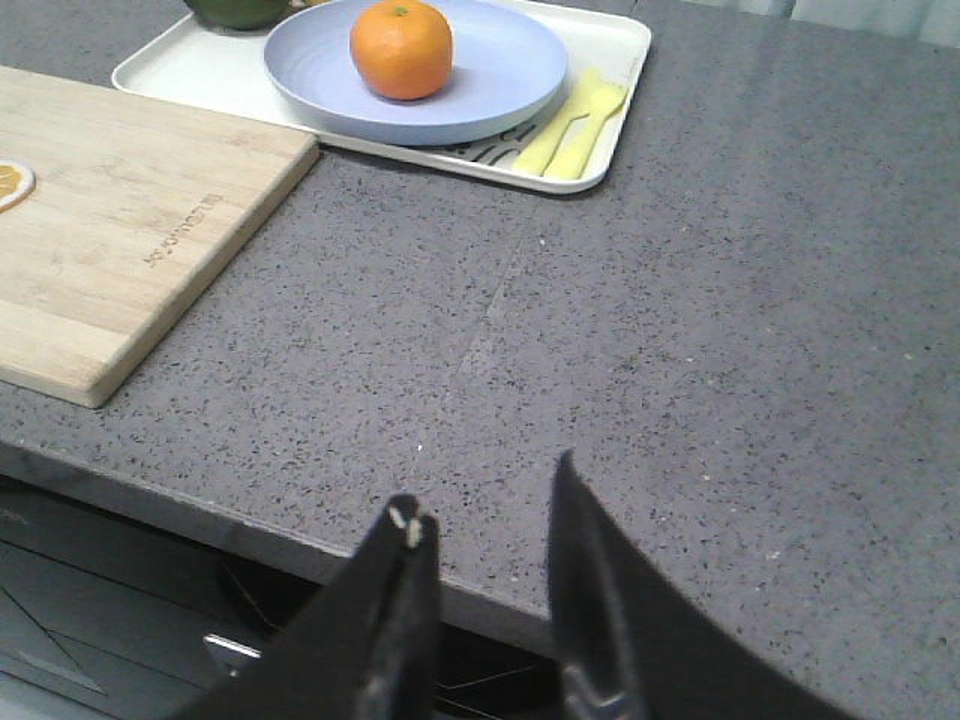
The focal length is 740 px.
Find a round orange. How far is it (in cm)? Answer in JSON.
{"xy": [401, 38], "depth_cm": 50.8}
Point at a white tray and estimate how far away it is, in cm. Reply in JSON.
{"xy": [198, 66], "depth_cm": 59.0}
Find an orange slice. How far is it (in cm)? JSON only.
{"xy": [24, 180], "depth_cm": 46.1}
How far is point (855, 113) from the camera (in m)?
0.579
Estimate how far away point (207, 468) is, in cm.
34.1
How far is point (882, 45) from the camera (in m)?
0.660
